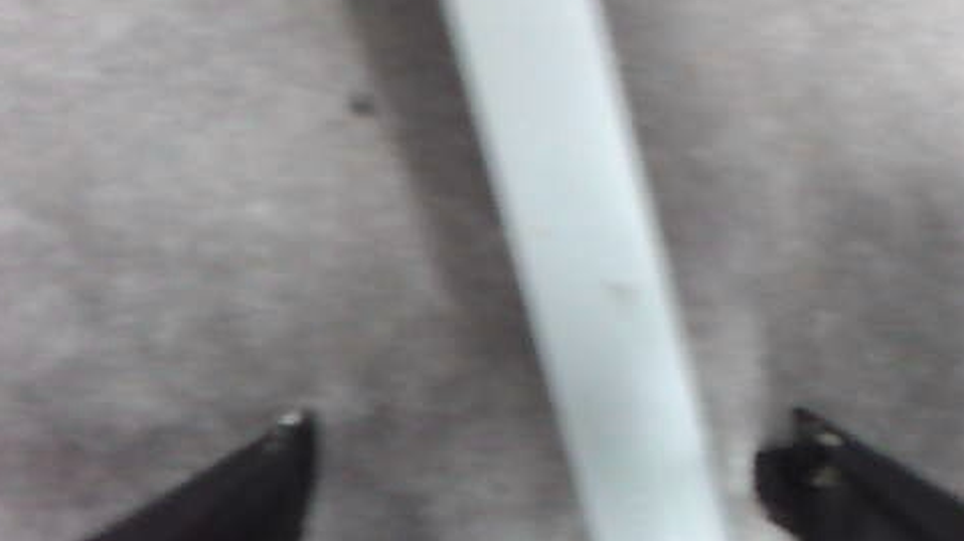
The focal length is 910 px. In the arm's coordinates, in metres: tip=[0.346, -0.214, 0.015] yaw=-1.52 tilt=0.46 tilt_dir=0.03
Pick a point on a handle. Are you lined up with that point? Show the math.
Handle: pixel (566, 220)
Spot straight below the gripper: (549, 442)
Gap right in the image ≈ 0.003 m
Gap up in the image ≈ 0.031 m
Image right, in the arm's axes = (cos(yaw), sin(yaw)) = (cos(-1.52), sin(-1.52)) = (0.051, -0.999)
Image up, in the arm's axes = (-sin(yaw), cos(yaw)) = (0.999, 0.051)
Move = gap right × image right + gap up × image up = 0.003 × (0.051, -0.999) + 0.031 × (0.999, 0.051) = (0.031, -0.001) m
Target = tip + move = (0.346, -0.214) + (0.031, -0.001) = (0.377, -0.215) m
Distance to move = √(0.031² + (-0.001)²) = 0.031 m
Lined up (within 0.02 m)? 0.031 ≥ 0.02, so no
